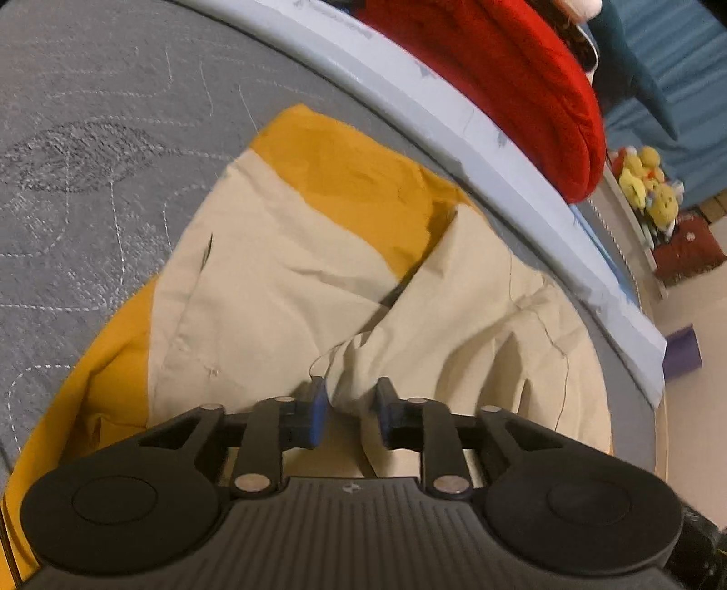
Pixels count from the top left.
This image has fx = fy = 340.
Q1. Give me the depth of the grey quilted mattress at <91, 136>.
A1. The depth of the grey quilted mattress at <91, 136> is 0.156 meters.

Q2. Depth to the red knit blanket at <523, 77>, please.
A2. The estimated depth of the red knit blanket at <523, 77> from the camera is 0.382 meters.

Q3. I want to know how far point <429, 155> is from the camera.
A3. The depth of point <429, 155> is 0.372 meters.

